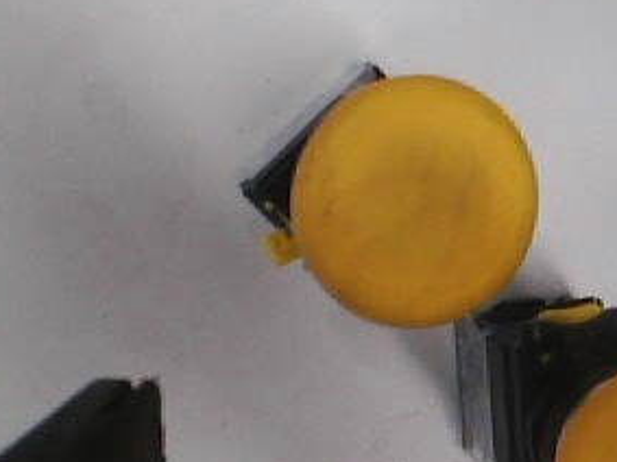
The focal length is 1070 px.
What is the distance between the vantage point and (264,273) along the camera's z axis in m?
0.232

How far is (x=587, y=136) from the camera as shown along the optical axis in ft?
0.785

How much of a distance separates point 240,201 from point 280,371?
3.8 centimetres

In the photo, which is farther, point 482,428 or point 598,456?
point 482,428

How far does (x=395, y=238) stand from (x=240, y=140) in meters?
0.077

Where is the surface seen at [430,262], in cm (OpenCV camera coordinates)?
(1.8, 0.5, 16.1)

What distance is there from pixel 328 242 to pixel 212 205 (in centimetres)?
7.5

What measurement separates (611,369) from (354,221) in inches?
2.72

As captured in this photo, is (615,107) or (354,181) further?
(615,107)

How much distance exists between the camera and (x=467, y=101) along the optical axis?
6.30 inches

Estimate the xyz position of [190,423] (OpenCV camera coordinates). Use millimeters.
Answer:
(-25, 41, 233)

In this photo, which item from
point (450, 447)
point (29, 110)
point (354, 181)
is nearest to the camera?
point (354, 181)

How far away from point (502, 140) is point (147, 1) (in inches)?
3.68

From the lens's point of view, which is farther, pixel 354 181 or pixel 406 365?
pixel 406 365

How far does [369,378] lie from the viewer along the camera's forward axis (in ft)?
0.781

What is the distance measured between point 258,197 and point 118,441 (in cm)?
10.2

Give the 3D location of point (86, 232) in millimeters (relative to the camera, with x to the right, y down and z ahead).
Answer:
(-45, 0, 226)

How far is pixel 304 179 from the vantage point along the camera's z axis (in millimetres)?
160

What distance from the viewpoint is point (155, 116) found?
0.225 m

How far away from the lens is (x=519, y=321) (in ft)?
0.697

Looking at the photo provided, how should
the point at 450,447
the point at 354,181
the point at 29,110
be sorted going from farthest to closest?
the point at 450,447
the point at 29,110
the point at 354,181

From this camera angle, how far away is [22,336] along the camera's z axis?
0.226 metres

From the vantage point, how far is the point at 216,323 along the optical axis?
232 mm
